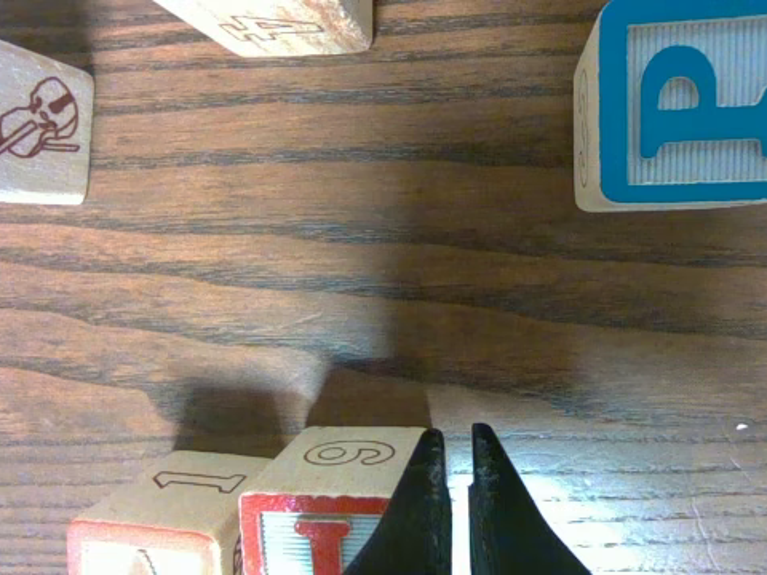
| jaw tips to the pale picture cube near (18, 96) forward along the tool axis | 32 mm. |
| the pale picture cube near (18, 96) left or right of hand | Left. |
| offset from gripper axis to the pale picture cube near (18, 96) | Left 81 mm; up 63 mm. |
